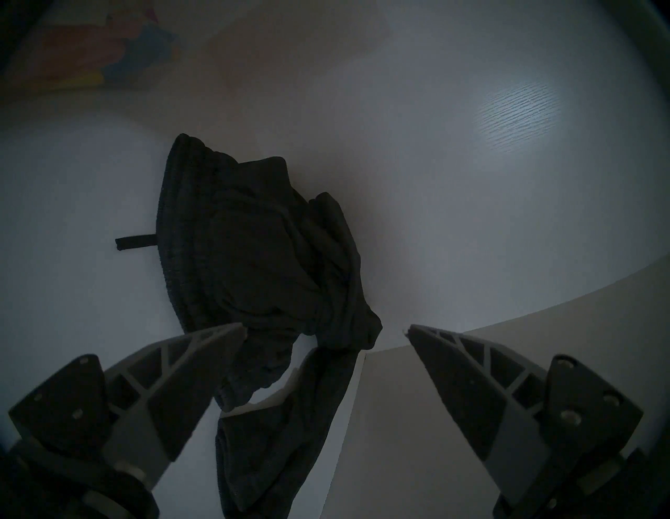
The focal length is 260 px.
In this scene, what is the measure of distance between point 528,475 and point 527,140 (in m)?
0.404

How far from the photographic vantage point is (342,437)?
1.132 feet

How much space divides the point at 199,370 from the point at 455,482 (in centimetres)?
30.6

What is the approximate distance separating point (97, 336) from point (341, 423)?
1.105ft

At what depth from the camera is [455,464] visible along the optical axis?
243 millimetres

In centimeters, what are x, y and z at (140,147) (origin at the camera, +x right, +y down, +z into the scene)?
(-18.3, -10.5, 21.7)

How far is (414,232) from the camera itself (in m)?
0.402

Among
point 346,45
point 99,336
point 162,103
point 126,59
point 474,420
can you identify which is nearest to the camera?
point 474,420

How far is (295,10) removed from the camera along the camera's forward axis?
0.327 m

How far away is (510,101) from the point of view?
29.5 cm

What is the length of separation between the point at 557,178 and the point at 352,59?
338 mm

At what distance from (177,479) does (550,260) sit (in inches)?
20.21

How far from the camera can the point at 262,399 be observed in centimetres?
25.4

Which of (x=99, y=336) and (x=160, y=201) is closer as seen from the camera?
(x=99, y=336)

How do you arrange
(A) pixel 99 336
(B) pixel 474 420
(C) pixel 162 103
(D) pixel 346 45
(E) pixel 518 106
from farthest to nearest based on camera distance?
(D) pixel 346 45 → (E) pixel 518 106 → (C) pixel 162 103 → (A) pixel 99 336 → (B) pixel 474 420

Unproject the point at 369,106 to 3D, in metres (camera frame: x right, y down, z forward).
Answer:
(0.056, -0.219, 0.355)

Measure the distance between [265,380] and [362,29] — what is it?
45.7 cm

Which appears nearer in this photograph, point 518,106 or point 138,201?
point 138,201

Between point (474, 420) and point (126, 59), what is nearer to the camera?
point (474, 420)

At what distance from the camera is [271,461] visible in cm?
20.1

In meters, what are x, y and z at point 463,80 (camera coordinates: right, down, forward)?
(0.178, -0.237, 0.306)

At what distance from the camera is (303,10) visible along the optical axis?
1.063 feet

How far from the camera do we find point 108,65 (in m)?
0.168
